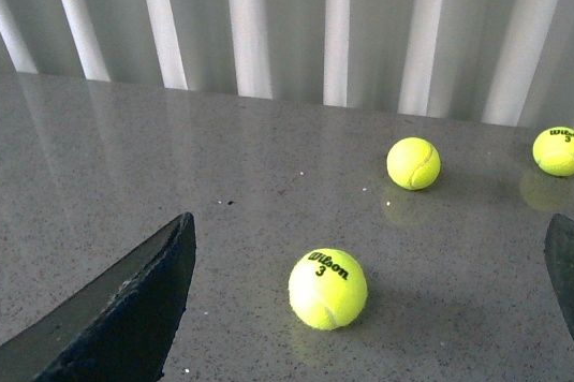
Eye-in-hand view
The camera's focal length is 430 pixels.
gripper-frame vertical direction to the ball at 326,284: down
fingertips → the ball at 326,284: 268 millimeters
